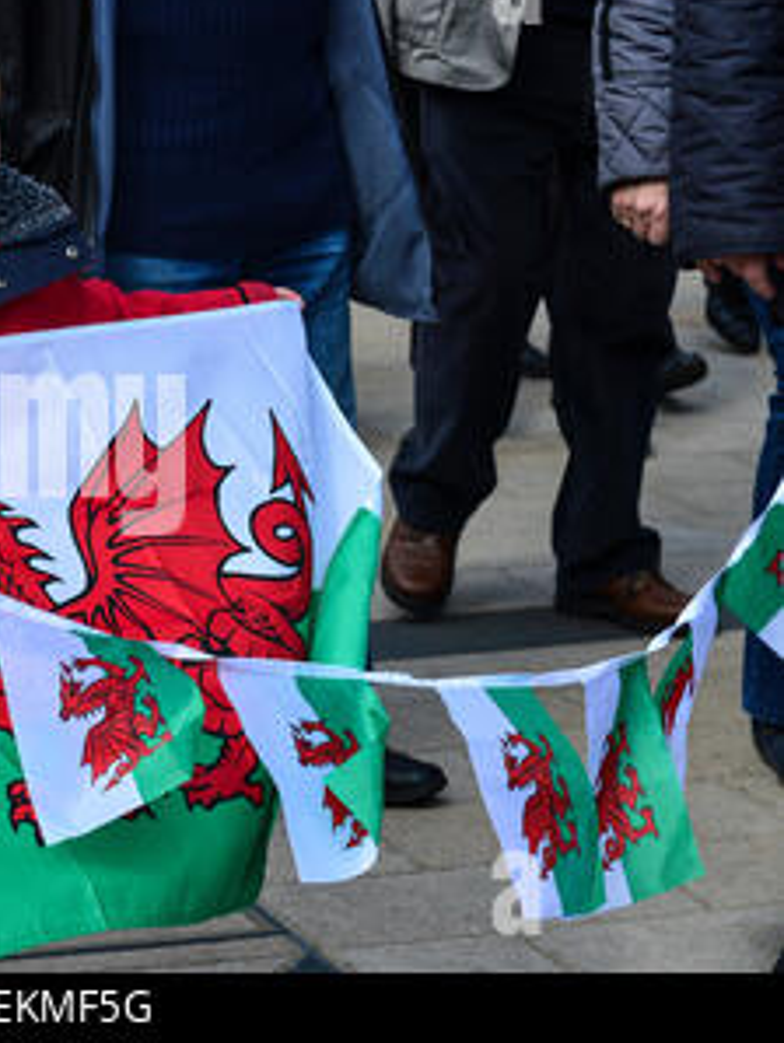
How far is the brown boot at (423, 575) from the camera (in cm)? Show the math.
Opposite edges: (417, 529), (417, 620)
Actual span ≈ 21.2 cm
Span in pixels = 620 - 529 = 91 px
Focal length ≈ 5460 px
Depth = focal length * actual span / span in pixels = 5460 * 21.2 / 91 = 1272.0 cm
